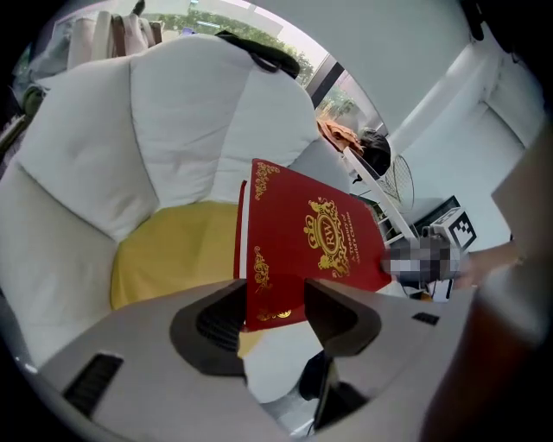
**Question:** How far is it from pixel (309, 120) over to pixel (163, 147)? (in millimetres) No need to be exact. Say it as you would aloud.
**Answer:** three hundred forty-three millimetres

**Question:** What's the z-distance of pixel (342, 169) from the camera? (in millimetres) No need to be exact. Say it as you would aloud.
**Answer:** three hundred fifty-six millimetres

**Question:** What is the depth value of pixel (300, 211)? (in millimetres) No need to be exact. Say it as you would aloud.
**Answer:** one hundred twenty-four millimetres

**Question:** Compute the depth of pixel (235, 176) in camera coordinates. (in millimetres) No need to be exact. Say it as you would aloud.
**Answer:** three hundred three millimetres

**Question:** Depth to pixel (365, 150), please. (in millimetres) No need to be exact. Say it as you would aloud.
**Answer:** eight hundred eighty-two millimetres

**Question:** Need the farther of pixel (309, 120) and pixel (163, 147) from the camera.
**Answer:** pixel (309, 120)

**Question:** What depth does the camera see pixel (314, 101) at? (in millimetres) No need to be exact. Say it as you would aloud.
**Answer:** five hundred ninety-three millimetres

